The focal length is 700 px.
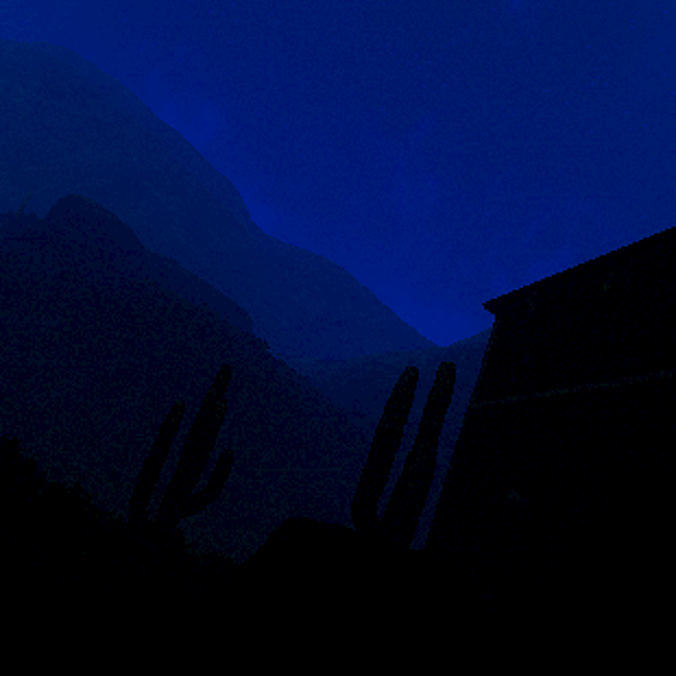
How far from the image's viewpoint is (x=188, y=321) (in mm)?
36914

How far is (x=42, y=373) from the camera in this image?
99.9ft

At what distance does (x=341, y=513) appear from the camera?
112 ft

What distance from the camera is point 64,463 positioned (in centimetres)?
2549

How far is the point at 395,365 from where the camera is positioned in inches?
2293

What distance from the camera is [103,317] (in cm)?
3451

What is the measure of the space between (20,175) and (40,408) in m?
52.1

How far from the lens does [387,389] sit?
5410cm

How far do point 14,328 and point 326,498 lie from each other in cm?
1718

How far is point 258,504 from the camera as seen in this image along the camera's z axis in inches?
1205

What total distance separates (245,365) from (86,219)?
58.1 ft

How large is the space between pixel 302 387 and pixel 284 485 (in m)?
8.81

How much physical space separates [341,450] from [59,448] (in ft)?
53.7

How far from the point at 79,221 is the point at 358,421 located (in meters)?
22.9

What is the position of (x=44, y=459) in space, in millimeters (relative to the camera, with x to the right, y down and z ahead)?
(-11080, 4597, 25404)

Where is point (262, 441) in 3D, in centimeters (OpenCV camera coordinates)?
(-368, 507, 3361)

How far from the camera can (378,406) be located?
51014 millimetres

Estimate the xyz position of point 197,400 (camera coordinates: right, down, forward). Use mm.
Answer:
(-6735, 3005, 32835)
